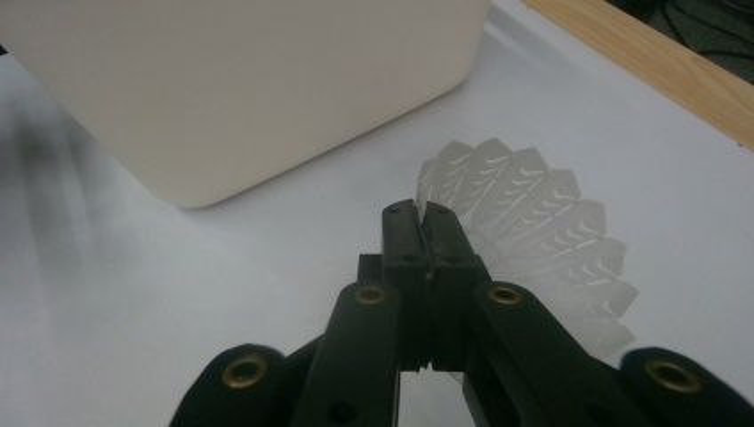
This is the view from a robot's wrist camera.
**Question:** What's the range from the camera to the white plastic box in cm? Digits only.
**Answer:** 18

